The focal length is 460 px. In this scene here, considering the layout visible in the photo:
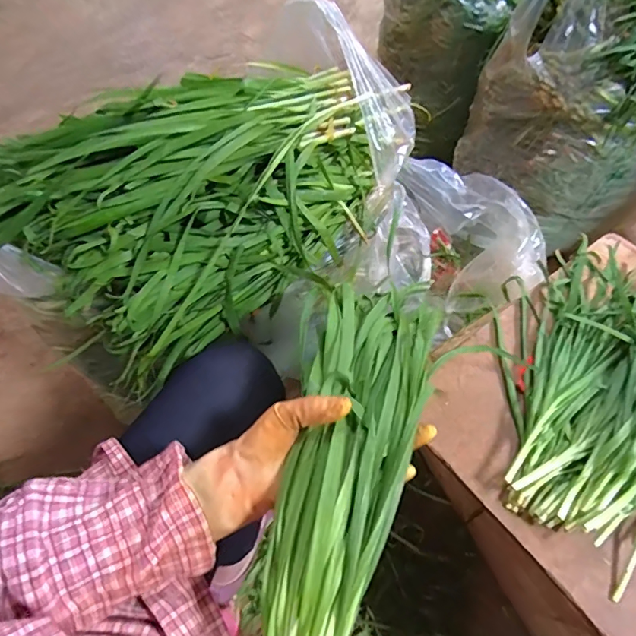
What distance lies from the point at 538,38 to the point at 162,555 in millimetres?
984

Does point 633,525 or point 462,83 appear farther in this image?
point 462,83

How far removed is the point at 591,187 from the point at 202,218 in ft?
2.60

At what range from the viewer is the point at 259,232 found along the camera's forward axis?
52.9 cm

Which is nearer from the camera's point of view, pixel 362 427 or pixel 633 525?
pixel 362 427

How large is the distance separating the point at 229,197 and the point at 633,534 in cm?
56.2

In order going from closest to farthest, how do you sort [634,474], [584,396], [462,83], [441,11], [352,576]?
[352,576]
[634,474]
[584,396]
[441,11]
[462,83]

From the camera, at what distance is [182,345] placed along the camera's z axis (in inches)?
20.61

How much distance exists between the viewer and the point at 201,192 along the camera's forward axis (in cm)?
51.1

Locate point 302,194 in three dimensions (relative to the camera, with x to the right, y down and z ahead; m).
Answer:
(-0.018, -0.143, 0.541)

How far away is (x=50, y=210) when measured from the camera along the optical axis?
488 millimetres

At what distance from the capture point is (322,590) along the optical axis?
31.1cm

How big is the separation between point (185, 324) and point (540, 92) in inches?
28.41

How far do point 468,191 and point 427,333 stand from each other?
2.125ft

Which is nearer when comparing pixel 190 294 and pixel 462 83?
pixel 190 294

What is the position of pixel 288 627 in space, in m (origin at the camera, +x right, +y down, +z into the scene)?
(-0.021, 0.213, 0.305)

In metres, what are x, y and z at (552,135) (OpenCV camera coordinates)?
(0.426, -0.331, 0.855)

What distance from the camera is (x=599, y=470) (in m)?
0.47

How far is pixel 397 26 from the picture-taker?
1.06 m

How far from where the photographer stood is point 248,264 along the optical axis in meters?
0.52

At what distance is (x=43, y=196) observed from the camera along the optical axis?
481 mm

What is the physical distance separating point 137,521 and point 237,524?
0.252 ft

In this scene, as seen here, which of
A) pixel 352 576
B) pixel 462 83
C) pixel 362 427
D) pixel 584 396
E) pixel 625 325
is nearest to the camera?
pixel 352 576
